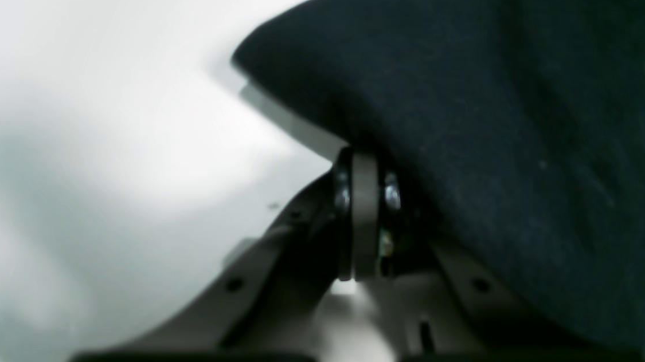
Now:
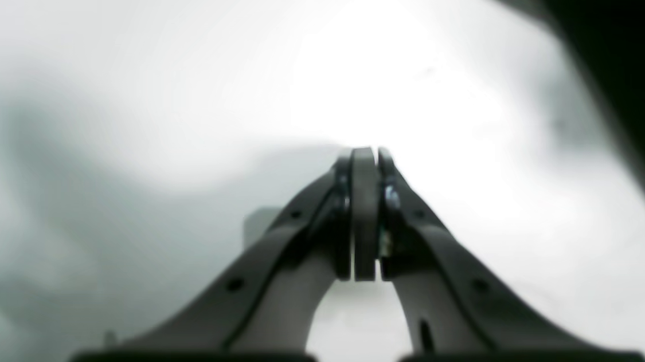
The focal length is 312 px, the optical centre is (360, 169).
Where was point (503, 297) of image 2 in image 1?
on the gripper
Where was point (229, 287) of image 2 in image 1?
on the gripper
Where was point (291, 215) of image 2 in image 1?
on the gripper
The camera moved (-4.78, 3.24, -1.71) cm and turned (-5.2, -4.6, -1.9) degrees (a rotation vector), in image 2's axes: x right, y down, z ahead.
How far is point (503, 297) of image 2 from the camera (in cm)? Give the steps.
In image 1: it moves with the camera, so can't triangulate
Depth ≈ 5.9 cm
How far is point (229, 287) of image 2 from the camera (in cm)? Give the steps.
In image 1: it moves with the camera, so can't triangulate
Depth ≈ 6.2 cm
